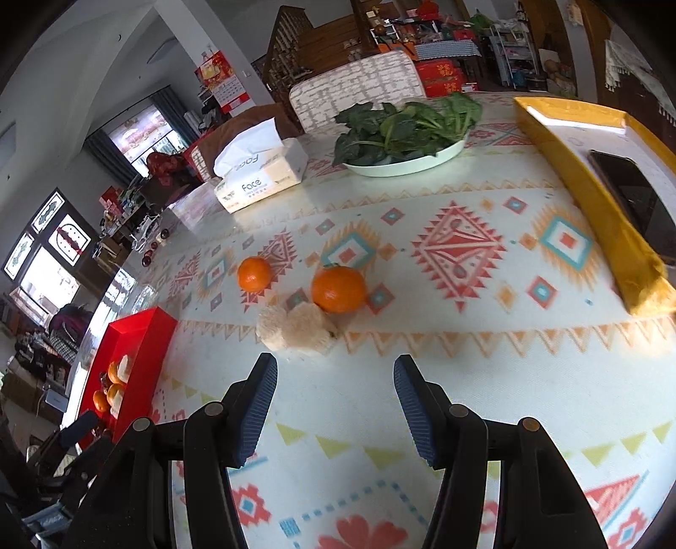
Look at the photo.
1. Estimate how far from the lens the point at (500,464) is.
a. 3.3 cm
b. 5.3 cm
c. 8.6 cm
c
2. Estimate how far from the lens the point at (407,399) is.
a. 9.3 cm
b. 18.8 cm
a
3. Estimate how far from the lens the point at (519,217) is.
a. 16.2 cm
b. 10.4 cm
a
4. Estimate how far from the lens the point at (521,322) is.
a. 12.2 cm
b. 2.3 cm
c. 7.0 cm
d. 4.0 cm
a
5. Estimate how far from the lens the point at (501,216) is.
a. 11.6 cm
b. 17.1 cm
b
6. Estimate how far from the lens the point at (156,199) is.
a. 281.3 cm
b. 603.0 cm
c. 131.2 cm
a
